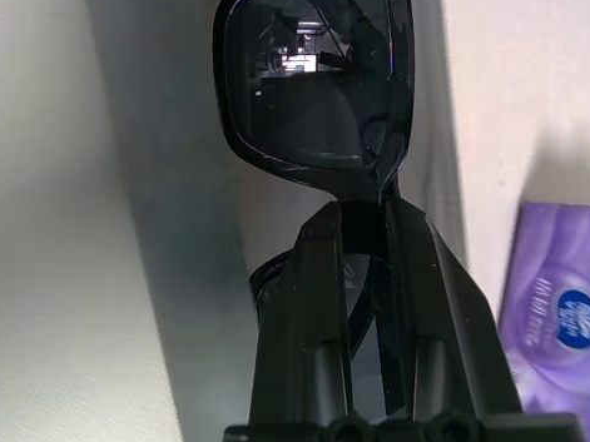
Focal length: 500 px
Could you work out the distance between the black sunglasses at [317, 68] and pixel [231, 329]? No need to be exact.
87 mm

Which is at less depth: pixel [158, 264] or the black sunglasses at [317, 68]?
the black sunglasses at [317, 68]

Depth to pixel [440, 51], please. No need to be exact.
144 mm

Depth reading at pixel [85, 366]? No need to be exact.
144 mm

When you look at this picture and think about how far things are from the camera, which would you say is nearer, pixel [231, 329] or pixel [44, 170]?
pixel [44, 170]

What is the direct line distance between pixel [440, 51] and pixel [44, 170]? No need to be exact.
117 mm

